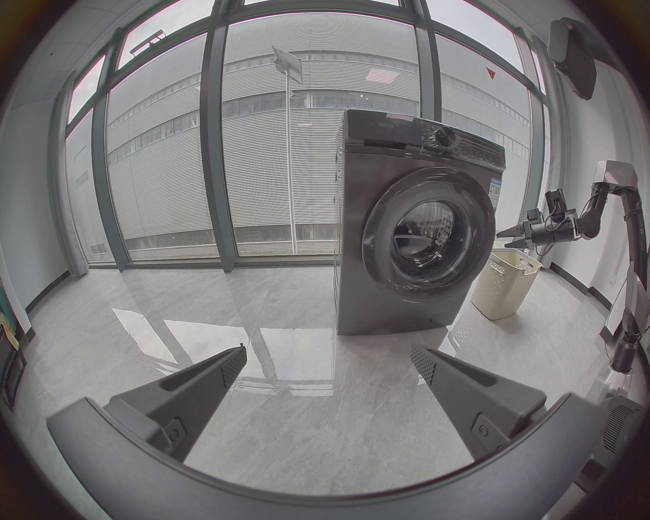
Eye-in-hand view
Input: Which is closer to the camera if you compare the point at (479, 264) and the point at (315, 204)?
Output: point at (479, 264)
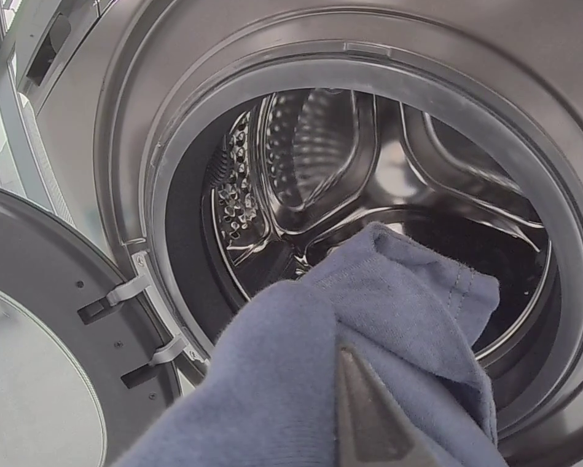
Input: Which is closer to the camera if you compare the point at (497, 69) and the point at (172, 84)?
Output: point at (497, 69)
